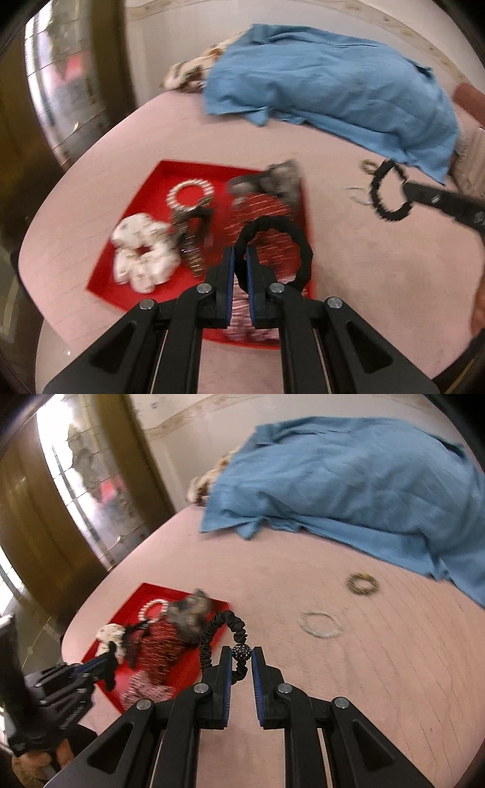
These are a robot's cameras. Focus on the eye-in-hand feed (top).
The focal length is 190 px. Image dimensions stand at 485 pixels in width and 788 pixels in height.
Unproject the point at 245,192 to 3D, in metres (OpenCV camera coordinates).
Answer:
(0.006, -0.013, 0.237)

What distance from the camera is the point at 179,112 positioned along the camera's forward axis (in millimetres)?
496

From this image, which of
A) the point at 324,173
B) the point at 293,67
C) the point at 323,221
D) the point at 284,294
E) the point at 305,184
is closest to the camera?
the point at 284,294

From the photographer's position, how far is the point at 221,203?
0.27 metres

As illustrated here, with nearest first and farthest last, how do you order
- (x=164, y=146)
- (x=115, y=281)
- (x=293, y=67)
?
(x=115, y=281) < (x=164, y=146) < (x=293, y=67)

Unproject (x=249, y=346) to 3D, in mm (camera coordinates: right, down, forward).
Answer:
(8, 124, 125)

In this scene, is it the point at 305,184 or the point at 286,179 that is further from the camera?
the point at 305,184

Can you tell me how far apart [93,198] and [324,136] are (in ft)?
1.86

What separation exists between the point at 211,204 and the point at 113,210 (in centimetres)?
16.6

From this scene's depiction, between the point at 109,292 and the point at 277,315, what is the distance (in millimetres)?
208

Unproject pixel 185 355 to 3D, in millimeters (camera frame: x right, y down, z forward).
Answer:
(-17, 46, 40)

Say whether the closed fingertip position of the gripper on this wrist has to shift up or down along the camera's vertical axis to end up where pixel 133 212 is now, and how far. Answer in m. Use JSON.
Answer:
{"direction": "up", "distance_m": 0.022}

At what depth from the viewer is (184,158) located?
0.35 meters

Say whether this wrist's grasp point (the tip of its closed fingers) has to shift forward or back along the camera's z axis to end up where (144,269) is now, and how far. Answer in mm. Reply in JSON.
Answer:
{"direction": "forward", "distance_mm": 36}

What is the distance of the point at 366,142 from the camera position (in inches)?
17.72

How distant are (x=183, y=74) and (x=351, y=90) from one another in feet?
1.88

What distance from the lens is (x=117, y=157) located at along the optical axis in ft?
1.16

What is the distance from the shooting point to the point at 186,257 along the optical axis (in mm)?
189

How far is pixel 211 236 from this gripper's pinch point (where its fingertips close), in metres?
0.11

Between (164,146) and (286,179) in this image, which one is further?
(164,146)

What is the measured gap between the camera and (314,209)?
0.28 m

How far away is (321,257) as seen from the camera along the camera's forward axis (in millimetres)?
224

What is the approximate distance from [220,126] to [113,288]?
1.357ft

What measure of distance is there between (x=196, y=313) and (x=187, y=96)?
0.69 m

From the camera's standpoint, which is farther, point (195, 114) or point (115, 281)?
point (195, 114)

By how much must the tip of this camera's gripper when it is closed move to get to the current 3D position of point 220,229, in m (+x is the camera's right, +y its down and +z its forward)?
(-0.026, -0.001, 0.109)

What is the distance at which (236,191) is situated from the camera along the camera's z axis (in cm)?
24.3
